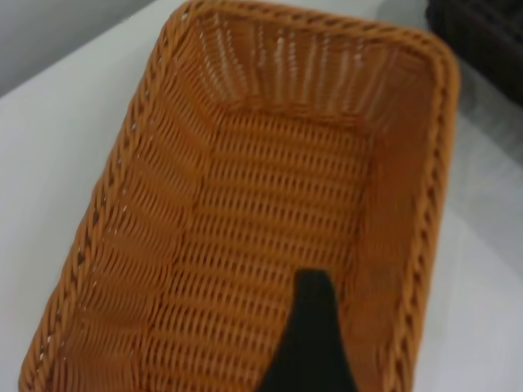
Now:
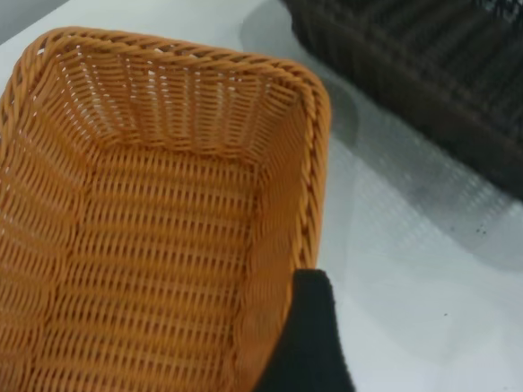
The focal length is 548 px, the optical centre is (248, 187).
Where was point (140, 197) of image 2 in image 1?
[260, 158]
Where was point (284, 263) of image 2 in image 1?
[406, 223]
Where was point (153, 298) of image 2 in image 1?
[271, 250]
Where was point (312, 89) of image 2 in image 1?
[441, 57]
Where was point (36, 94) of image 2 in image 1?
[178, 56]
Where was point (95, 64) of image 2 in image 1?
[230, 30]
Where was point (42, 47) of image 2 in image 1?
[186, 12]
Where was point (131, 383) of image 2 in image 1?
[249, 324]
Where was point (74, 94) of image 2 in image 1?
[206, 59]
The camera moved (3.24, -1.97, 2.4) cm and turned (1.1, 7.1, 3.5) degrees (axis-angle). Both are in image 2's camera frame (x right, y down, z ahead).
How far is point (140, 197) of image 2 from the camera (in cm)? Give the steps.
Match in image 1: (260, 158)
Lens distortion: small
With the camera's turn undone = (260, 158) rotated by (-1.1, -7.1, -3.5) degrees = (190, 170)
Shift in x = 190 - 140 = 50 px
Pixels from centre = 190 - 248 = -58 px
Depth = (focal length * move right - pixels from centre * move ahead) / shift = (548 * 3.24 - (-58) * 2.4) / 50 = (1775.52 - (-139.2)) / 50 = 1914.72 / 50 = 38.3 cm
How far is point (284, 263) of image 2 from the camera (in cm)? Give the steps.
Match in image 1: (406, 223)
Lens distortion: small
With the camera's turn undone = (406, 223) rotated by (-1.1, -7.1, -3.5) degrees = (337, 225)
Shift in x = 337 - 284 = 53 px
Pixels from centre = 337 - 248 = 89 px
Depth = (focal length * move right - pixels from centre * move ahead) / shift = (548 * 3.24 - 89 * 2.4) / 53 = (1775.52 - 213.6) / 53 = 1561.92 / 53 = 29.5 cm
